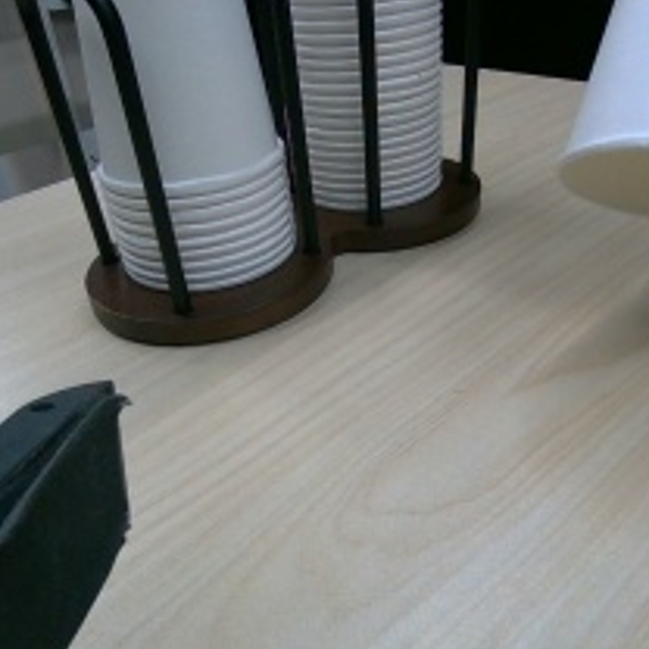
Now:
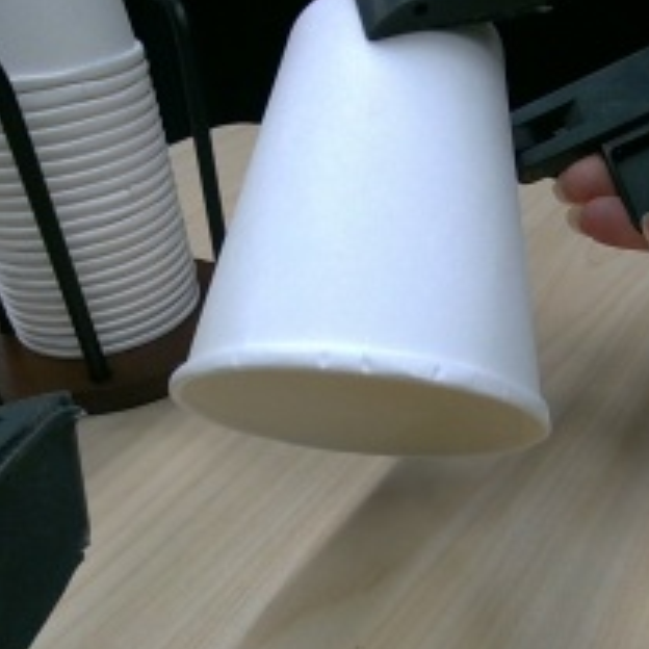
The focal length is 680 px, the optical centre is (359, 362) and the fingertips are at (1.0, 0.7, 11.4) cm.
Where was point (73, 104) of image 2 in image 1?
[398, 0]
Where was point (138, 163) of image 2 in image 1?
[426, 56]
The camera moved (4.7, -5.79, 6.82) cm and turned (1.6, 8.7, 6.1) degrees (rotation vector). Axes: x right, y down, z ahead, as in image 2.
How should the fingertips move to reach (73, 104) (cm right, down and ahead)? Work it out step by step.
Same point in image 1: (398, 0)
Lens distortion: small
Without the rotation = (398, 0) rotated by (-1.6, -8.7, -6.1) degrees = (257, 25)
Parallax in x = 257 - 73 = 184 px
Pixels from centre = 257 - 359 = -102 px
Depth = (focal length * move right - pixels from centre * move ahead) / parallax = (680 * 4.7 - (-102) * 6.82) / 184 = (3196 - (-695.64)) / 184 = 3891.64 / 184 = 21.2 cm
Right of the camera = (x - centre x) * depth / focal length = (73 - 359) * 21.2 / 680 = -8.9 cm
Down from the camera = (y - centre y) * depth / focal length = (104 - 362) * 21.2 / 680 = -8.0 cm
From the fingertips = (right, down, depth) - fingertips = (-8.9, -8.0, 21.2) - (1.0, 0.7, 11.4) = (-9.9, -8.7, 9.8) cm
Would the fingertips close on that exact spot? no
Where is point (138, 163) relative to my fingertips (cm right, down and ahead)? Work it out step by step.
Same point in image 1: (426, 56)
Lens distortion: small
Without the rotation = (426, 56) rotated by (-1.6, -8.7, -6.1) degrees = (291, 79)
Parallax in x = 291 - 138 = 153 px
Pixels from centre = 291 - 359 = -68 px
Depth = (focal length * move right - pixels from centre * move ahead) / parallax = (680 * 4.7 - (-68) * 6.82) / 153 = (3196 - (-463.76)) / 153 = 3659.76 / 153 = 23.9 cm
Right of the camera = (x - centre x) * depth / focal length = (138 - 359) * 23.9 / 680 = -7.8 cm
Down from the camera = (y - centre y) * depth / focal length = (163 - 362) * 23.9 / 680 = -7.0 cm
From the fingertips = (right, down, depth) - fingertips = (-7.8, -7.0, 23.9) - (1.0, 0.7, 11.4) = (-8.8, -7.7, 12.5) cm
Would the fingertips close on that exact spot? no
